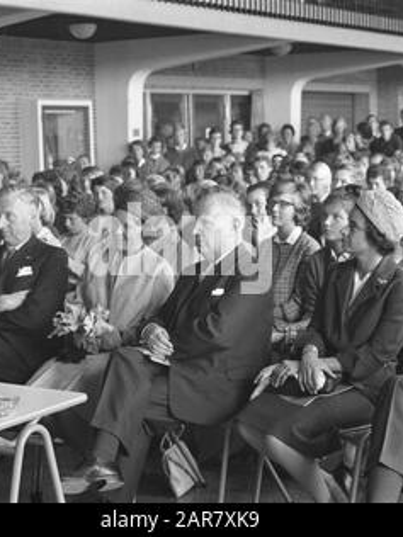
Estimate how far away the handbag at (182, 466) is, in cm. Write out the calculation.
Edge pixels: (166, 432), (189, 492)
Actual span: about 31.6 cm
Span in pixels = sqrt((189 - 166)^2 + (492 - 432)^2) = 64 px
Focal length: about 1020 px
Distance = focal length * actual span / span in pixels = 1020 * 31.6 / 64 = 503.6 cm
